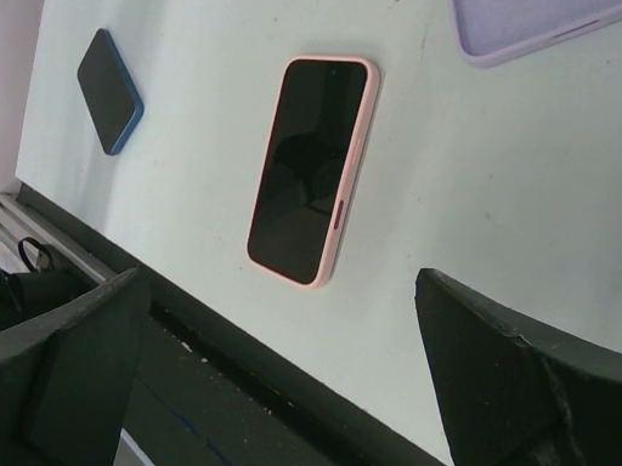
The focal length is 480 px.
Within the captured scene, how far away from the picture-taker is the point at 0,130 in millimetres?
684

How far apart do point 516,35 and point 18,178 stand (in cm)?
74.8

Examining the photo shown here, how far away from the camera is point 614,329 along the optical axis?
0.216 m

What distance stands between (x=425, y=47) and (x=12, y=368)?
0.267 metres

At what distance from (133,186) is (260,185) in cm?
19.4

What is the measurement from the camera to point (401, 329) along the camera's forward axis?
0.280 metres

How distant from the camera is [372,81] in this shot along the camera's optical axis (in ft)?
0.942

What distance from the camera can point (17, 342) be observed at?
8.5 centimetres

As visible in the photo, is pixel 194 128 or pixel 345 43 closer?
pixel 345 43

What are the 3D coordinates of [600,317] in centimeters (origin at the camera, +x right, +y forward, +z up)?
(13.0, 21.9, -3.8)

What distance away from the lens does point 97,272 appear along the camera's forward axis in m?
0.506

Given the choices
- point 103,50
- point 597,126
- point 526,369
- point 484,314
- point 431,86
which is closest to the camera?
point 526,369

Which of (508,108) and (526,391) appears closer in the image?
(526,391)

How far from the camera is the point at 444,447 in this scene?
262mm

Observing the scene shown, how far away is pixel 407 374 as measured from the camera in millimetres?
277

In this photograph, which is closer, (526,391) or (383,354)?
(526,391)

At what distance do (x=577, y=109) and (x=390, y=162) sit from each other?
0.100 metres

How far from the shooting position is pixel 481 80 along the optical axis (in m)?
0.256

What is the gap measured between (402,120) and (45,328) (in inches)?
9.31

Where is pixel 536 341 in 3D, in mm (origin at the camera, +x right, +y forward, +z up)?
(42, 90, -20)

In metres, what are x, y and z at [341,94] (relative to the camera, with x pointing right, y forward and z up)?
(0.019, 0.299, 0.088)

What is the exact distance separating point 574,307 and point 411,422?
0.110 m

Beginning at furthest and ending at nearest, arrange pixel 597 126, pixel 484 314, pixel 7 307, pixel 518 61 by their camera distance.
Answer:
pixel 7 307
pixel 518 61
pixel 597 126
pixel 484 314
